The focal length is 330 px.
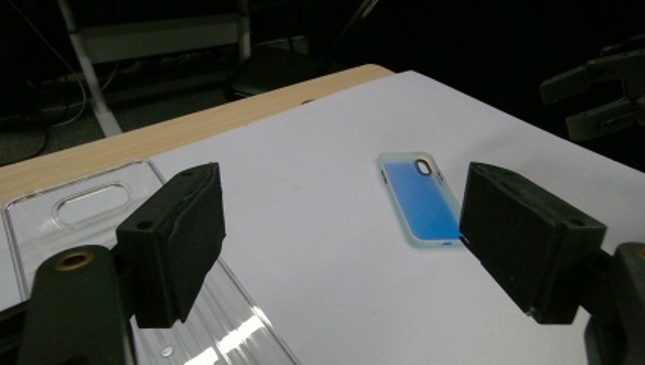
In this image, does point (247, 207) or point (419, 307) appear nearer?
point (419, 307)

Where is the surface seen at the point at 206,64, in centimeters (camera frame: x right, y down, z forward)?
(-73.2, -74.6, 208.2)

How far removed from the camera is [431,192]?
0.396m

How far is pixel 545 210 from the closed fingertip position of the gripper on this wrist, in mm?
56

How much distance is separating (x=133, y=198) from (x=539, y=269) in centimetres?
32.5

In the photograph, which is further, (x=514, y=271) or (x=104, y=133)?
(x=104, y=133)

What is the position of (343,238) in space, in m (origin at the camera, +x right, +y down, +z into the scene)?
(0.021, 0.056, 0.333)

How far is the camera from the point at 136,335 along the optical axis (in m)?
0.240

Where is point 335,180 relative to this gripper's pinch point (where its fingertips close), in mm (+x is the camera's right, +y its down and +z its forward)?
(6, -5, 284)

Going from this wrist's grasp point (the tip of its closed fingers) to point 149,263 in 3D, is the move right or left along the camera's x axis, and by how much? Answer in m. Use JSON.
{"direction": "left", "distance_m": 0.045}

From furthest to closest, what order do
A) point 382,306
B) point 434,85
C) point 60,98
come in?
point 60,98
point 434,85
point 382,306

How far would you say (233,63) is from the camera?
7.015 ft

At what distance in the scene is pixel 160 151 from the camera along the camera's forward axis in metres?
0.431

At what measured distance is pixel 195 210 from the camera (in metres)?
0.080

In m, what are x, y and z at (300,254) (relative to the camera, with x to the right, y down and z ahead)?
(-0.020, 0.068, 0.311)

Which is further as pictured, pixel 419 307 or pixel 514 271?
pixel 419 307

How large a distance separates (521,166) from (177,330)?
18.26 inches

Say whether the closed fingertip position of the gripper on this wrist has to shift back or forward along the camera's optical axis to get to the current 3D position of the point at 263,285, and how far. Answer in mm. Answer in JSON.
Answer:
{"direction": "forward", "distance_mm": 172}

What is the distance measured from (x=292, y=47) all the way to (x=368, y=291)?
2238mm

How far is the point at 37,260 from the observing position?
0.902 feet

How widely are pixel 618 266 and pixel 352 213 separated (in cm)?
29.8

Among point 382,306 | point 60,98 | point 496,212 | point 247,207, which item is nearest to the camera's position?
point 496,212

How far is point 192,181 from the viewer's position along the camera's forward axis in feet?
0.287

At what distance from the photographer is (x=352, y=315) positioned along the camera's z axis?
0.892 feet

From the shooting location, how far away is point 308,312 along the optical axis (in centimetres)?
27.0

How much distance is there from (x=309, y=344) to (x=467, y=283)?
6.27 inches

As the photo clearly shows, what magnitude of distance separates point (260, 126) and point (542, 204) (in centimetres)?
42.0
